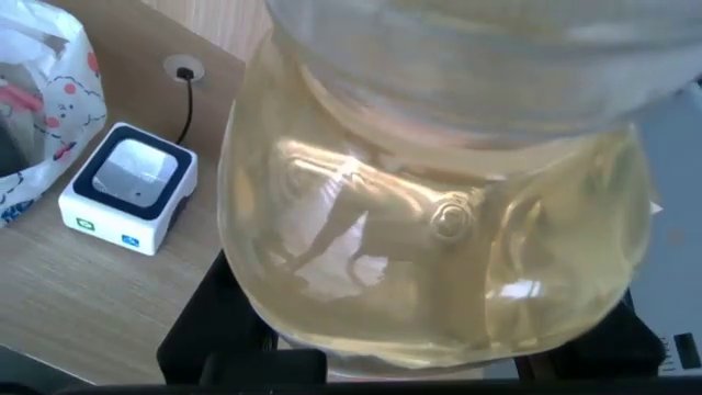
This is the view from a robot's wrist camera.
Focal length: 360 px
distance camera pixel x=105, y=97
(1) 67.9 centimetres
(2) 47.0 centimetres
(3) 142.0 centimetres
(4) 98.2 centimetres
2
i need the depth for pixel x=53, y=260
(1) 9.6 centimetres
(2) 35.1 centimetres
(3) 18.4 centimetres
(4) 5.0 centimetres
2
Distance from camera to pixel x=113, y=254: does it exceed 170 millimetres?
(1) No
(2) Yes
2
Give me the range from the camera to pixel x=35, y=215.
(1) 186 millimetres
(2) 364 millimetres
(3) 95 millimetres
2
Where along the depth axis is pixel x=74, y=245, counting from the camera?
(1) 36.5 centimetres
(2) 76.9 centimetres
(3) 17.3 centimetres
1
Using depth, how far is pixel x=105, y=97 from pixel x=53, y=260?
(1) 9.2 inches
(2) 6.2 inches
1
